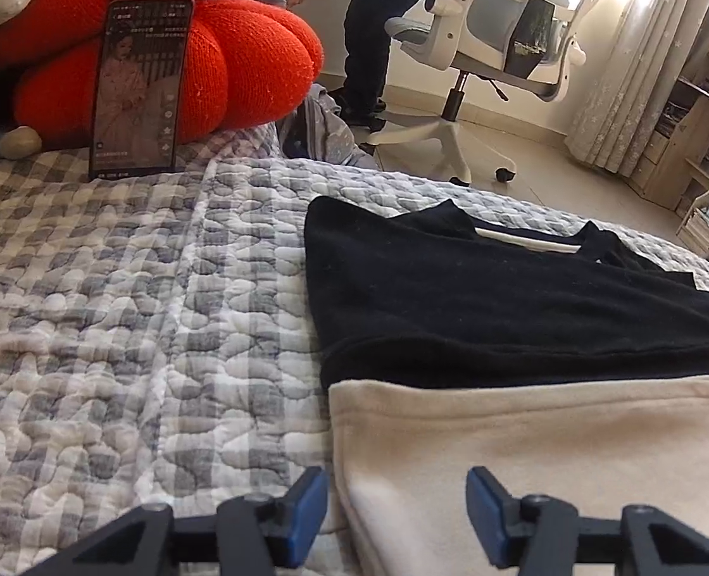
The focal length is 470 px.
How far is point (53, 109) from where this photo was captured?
13.83 inches

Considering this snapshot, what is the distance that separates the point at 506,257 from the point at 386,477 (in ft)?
0.671

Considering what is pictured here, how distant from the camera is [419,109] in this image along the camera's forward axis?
7.151ft

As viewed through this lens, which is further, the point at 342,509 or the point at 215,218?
the point at 215,218

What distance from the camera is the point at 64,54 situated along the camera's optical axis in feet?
1.172

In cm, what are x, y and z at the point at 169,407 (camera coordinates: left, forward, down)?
(8.1, 18.9, 4.9)

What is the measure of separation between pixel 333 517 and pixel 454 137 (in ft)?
4.923

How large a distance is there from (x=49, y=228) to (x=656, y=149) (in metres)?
2.573

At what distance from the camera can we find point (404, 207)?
387 millimetres

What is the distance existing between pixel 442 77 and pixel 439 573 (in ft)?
7.662

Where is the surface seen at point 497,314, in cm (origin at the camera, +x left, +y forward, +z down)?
(-8.2, 26.6, 1.4)

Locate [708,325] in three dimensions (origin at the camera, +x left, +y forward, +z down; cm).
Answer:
(-29.5, 31.7, 1.9)

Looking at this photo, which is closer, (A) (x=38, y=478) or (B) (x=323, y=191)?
(A) (x=38, y=478)

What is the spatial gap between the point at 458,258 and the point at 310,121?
19.75 inches

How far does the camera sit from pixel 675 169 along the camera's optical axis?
2.031m

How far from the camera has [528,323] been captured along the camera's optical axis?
0.264 meters

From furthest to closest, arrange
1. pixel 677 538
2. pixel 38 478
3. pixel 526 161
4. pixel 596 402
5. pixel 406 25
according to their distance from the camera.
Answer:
pixel 526 161 > pixel 406 25 > pixel 596 402 > pixel 38 478 > pixel 677 538

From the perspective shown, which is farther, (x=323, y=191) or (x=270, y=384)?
(x=323, y=191)

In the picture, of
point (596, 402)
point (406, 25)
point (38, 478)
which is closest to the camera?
point (38, 478)

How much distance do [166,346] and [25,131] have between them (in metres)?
0.285

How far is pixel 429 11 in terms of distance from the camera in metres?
1.117

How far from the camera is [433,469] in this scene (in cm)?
17.8

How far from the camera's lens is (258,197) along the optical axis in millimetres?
340
